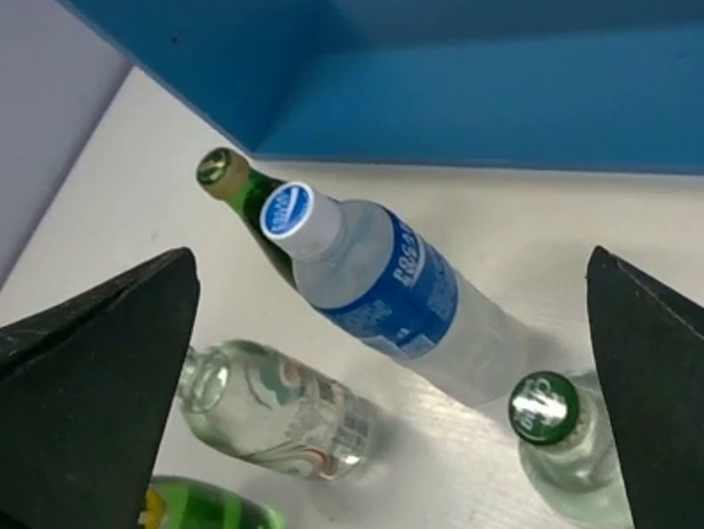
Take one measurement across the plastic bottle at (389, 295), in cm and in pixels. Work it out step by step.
True size ≈ 5.6 cm
Edge pixels: (357, 337), (428, 246)
Size in the image = √((428 - 357)² + (337 - 246)²) = 115 px
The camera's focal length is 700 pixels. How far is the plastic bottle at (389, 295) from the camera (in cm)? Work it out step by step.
Depth = focal length · true size / size in the image = 700 · 5.6 / 115 = 34.1 cm
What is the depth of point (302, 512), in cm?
46.2
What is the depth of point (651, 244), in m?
0.43
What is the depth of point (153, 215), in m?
0.71
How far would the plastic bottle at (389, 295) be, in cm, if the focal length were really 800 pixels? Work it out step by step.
Depth = focal length · true size / size in the image = 800 · 5.6 / 115 = 39.0 cm
